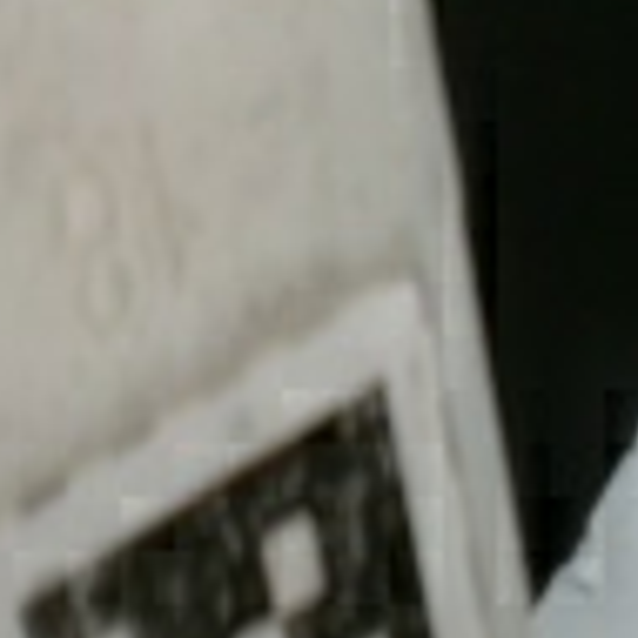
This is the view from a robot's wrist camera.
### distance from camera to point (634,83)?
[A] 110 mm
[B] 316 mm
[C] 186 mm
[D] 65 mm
A

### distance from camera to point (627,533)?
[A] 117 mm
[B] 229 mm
A

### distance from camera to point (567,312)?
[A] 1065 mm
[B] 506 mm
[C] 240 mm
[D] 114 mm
D

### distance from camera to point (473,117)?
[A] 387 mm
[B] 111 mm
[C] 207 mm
B

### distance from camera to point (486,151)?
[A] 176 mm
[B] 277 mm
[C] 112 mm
C

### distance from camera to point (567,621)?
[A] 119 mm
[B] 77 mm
A

